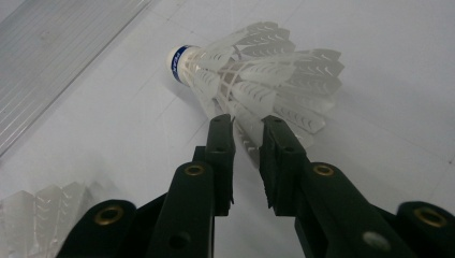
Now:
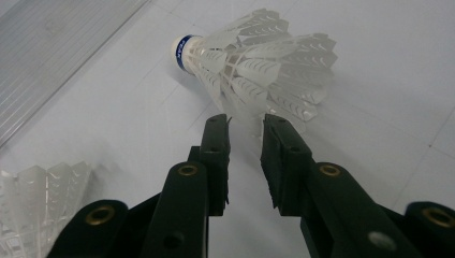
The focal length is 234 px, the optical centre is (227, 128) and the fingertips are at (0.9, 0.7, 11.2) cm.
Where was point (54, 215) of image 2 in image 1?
[43, 241]
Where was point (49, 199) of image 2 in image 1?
[38, 225]
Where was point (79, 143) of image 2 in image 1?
[74, 159]
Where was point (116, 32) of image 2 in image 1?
[112, 41]
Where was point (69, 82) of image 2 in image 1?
[64, 94]
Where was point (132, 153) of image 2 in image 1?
[128, 169]
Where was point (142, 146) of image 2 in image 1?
[138, 162]
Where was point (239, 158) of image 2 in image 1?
[242, 177]
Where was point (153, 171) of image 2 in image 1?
[150, 189]
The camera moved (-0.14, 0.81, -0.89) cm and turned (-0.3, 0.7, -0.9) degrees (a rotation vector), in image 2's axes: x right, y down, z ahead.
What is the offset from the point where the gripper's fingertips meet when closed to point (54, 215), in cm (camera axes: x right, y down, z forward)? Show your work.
Match in image 1: (43, 241)
Lens distortion: small
Corrected for the turn = (43, 241) rotated by (0.3, -0.7, 0.9) degrees = (37, 238)
Disparity in y = 238 - 215 = 23 px
Pixels from centre = 238 - 128 = 110 px
Depth = (focal length * move down - pixels from centre * move ahead) / disparity = (234 * 0.81 - 110 * (-0.89)) / 23 = (189.54 - (-97.9)) / 23 = 287.44 / 23 = 12.5 cm
Right of the camera = (x - centre x) * depth / focal length = (54 - 227) * 12.5 / 234 = -9.2 cm
Down from the camera = (y - centre y) * depth / focal length = (215 - 128) * 12.5 / 234 = 4.6 cm
Offset = (right, down, depth) - fingertips = (-9.2, 4.6, 12.5) - (0.9, 0.7, 11.2) = (-10.1, 3.9, 1.3) cm
If I closed now, would that point be between the fingertips? no
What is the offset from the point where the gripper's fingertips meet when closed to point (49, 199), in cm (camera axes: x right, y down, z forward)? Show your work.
Match in image 1: (38, 225)
Lens distortion: small
Corrected for the turn = (38, 225) rotated by (0.3, -0.7, 0.9) degrees = (32, 222)
Disparity in y = 222 - 199 = 23 px
Pixels from centre = 222 - 128 = 94 px
Depth = (focal length * move down - pixels from centre * move ahead) / disparity = (234 * 0.81 - 94 * (-0.89)) / 23 = (189.54 - (-83.66)) / 23 = 273.2 / 23 = 11.9 cm
Right of the camera = (x - centre x) * depth / focal length = (49 - 227) * 11.9 / 234 = -9.1 cm
Down from the camera = (y - centre y) * depth / focal length = (199 - 128) * 11.9 / 234 = 3.6 cm
Offset = (right, down, depth) - fingertips = (-9.1, 3.6, 11.9) - (0.9, 0.7, 11.2) = (-10.0, 2.9, 0.7) cm
If I closed now, would that point be between the fingertips? no
